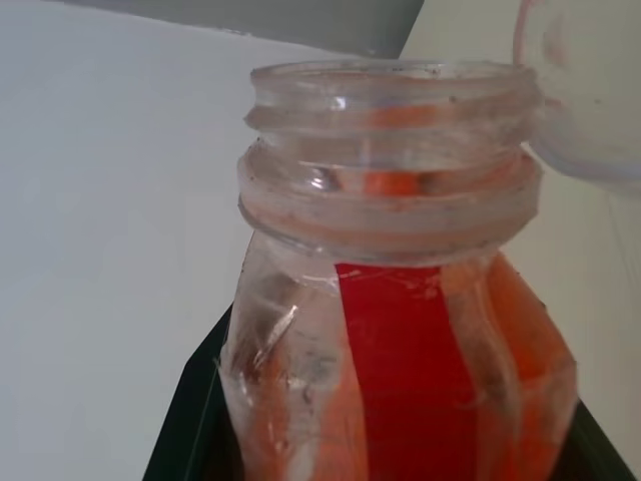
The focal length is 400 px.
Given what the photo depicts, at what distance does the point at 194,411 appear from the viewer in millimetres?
62

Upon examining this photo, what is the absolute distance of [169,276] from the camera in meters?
0.520

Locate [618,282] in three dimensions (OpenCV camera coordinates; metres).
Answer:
(0.177, 0.023, 0.233)

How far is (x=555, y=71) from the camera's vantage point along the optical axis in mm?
296

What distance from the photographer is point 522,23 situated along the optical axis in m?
0.337

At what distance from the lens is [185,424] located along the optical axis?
2.37 inches

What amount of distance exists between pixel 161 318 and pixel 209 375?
0.482m

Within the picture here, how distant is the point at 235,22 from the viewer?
72.3 centimetres

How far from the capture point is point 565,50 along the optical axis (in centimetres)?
29.1

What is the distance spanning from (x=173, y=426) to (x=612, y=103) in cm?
30.5

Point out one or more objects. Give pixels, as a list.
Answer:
- orange drink [520,331]

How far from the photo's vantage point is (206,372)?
65 millimetres

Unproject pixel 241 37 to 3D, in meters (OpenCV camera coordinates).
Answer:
(-0.145, -0.374, 0.712)
